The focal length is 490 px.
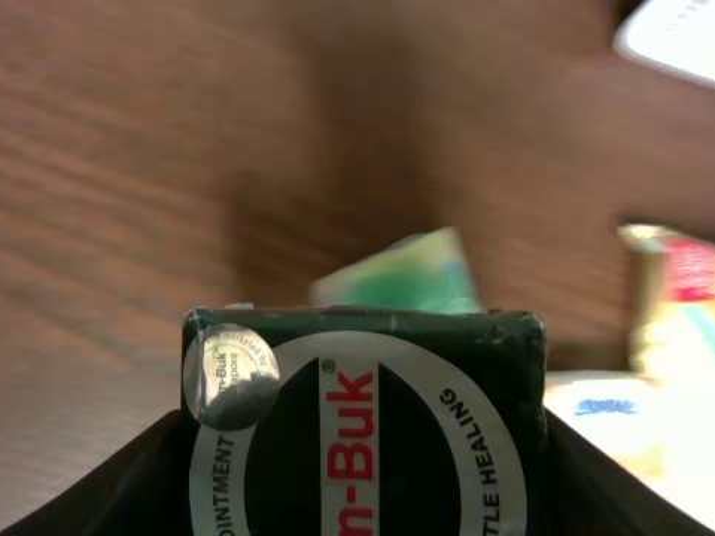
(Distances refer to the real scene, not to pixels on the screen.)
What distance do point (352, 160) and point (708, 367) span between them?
164 mm

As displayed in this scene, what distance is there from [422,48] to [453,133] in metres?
0.04

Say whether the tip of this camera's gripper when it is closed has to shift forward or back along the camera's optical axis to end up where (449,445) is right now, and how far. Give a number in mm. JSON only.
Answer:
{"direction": "back", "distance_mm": 20}

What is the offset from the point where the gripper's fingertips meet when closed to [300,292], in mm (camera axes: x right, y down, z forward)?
(-20, -24, 100)

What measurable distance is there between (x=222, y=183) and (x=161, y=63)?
0.06 m

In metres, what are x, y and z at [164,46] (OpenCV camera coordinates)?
(-0.078, -0.090, 0.194)

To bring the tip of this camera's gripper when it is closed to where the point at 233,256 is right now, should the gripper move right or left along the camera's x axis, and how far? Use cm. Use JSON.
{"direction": "left", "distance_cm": 4.6}

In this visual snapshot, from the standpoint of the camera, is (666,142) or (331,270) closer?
(331,270)

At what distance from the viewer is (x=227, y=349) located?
0.08 m

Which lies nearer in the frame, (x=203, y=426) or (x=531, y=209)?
(x=203, y=426)

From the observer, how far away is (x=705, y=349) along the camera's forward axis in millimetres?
192

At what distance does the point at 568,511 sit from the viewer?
6.7 cm

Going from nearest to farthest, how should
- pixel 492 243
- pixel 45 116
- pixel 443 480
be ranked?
pixel 443 480 < pixel 45 116 < pixel 492 243

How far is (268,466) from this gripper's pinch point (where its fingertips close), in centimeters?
2.2

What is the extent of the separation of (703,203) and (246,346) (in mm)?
264

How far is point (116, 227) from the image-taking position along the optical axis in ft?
0.59

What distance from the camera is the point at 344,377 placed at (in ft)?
0.25

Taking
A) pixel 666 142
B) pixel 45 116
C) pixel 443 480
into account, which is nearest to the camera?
pixel 443 480

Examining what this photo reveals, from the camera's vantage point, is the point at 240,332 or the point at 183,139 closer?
the point at 240,332

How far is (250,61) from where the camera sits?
0.20m

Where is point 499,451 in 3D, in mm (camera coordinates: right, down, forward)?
(22, 28, 75)

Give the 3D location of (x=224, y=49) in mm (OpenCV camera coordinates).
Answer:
(-56, -91, 200)

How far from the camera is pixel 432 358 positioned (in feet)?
0.25

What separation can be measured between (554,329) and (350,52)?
154 mm

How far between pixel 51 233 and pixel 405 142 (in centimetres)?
14.6

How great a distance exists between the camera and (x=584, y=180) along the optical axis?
0.23m

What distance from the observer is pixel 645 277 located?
0.23 meters
